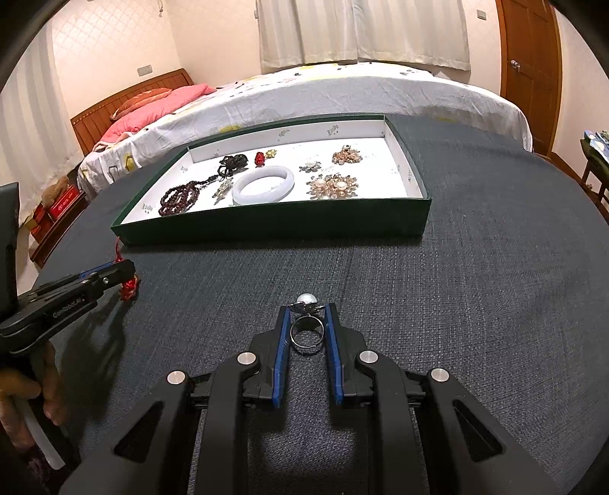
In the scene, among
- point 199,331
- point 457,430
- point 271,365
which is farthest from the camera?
point 199,331

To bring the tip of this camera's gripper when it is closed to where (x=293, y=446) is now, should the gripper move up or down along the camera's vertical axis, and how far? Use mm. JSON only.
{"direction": "down", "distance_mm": 57}

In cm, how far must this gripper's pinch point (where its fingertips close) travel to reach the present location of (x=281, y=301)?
2.6

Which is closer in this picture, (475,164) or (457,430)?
(457,430)

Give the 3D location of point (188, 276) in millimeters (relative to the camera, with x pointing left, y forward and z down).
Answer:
(99, 175, 17)

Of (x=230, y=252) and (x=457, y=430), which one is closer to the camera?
(x=457, y=430)

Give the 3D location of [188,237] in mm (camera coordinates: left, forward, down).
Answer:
(110, 196, -17)

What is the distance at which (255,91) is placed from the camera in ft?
1.650

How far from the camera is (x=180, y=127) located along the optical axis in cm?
59.8

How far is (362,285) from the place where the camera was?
0.472 ft

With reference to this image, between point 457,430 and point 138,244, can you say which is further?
point 138,244

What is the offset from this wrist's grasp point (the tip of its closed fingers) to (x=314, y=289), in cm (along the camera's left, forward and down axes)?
(-0.3, 1.9, -1.5)

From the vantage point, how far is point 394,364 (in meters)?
0.073

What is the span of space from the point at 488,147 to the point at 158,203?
0.510 m

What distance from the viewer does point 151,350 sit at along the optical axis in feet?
0.434

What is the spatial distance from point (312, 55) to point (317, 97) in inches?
55.93

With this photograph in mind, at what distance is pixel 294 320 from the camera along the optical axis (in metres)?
0.130

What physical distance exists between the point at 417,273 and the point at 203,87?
1849mm

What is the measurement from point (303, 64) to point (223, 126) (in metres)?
1.432

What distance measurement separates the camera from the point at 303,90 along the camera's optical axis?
0.469 meters

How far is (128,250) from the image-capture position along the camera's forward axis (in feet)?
0.728

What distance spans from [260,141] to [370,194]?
0.695 feet

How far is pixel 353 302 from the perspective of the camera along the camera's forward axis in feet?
0.449

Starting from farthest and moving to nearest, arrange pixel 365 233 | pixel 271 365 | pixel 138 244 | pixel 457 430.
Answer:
pixel 138 244 > pixel 365 233 > pixel 271 365 > pixel 457 430

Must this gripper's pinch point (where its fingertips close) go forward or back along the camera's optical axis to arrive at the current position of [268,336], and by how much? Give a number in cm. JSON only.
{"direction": "back", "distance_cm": 3.4}

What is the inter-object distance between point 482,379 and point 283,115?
24.51 inches

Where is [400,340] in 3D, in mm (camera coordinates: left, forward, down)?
(-51, 115, 47)
